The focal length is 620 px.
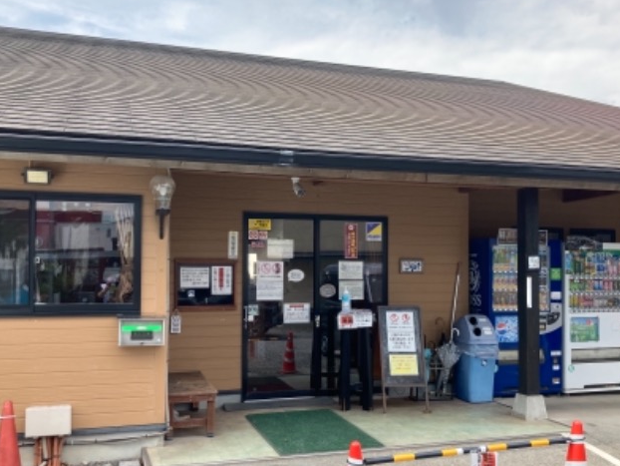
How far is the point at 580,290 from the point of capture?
8165 millimetres

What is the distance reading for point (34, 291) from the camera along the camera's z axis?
542cm

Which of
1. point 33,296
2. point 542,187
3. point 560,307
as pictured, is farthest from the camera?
point 560,307

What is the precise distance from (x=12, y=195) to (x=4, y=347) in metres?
1.31

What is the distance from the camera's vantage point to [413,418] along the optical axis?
678 centimetres

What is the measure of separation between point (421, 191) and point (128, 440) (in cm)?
478

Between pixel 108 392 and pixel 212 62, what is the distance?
20.3 ft

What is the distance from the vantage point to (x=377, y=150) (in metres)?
5.93

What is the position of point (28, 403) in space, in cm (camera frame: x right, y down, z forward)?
(-243, 147, 531)

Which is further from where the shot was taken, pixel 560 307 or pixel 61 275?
pixel 560 307

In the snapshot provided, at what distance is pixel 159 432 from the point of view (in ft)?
18.4

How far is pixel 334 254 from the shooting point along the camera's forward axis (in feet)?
25.8

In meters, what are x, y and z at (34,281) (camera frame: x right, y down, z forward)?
(-2.41, 0.43, 5.42)

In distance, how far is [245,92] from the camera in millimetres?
7662

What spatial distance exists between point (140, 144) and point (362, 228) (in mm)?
3620

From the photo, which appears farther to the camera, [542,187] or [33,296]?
[542,187]

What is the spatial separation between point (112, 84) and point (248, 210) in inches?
81.7

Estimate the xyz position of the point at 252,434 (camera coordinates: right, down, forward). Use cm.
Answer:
(-57, 200, 608)

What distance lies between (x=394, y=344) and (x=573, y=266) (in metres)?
2.82

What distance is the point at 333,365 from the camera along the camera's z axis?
25.1 ft

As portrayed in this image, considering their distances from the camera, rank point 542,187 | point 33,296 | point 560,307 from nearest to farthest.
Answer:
point 33,296 < point 542,187 < point 560,307

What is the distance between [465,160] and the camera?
6085 mm
